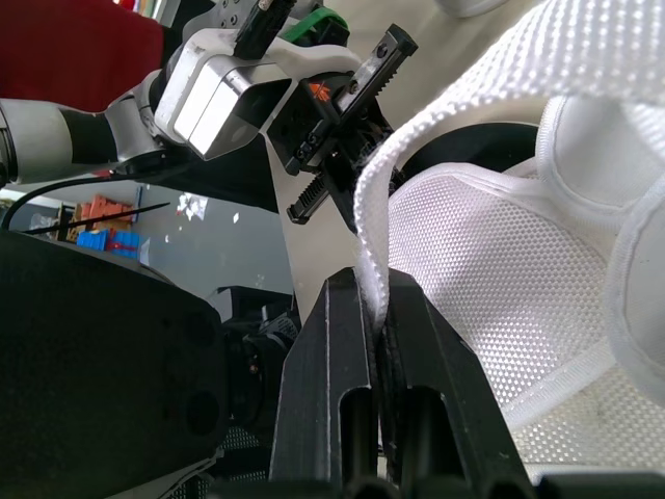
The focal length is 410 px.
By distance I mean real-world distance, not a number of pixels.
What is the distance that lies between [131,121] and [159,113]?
7.60 inches

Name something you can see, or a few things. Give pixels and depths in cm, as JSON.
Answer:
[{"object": "white strap", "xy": [446, 104], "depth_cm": 6.7}]

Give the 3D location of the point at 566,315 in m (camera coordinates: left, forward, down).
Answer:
(-0.070, 0.122, 0.019)

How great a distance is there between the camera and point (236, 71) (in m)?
0.161

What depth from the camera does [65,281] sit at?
0.257 meters

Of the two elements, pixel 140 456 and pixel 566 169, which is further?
pixel 140 456

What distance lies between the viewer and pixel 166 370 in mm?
289

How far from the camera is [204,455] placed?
0.294 m

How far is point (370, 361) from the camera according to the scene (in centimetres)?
6.4

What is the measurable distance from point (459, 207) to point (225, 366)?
256 millimetres

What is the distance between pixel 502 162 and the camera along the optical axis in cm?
18.8

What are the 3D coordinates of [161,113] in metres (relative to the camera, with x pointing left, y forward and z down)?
(0.074, 0.172, -0.059)

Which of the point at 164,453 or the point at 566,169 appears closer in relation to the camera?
the point at 566,169

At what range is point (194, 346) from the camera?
1.047ft

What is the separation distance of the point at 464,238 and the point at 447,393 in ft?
0.341

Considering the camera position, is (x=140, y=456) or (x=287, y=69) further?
(x=140, y=456)

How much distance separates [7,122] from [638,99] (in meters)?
0.364

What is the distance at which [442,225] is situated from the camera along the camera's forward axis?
0.543ft
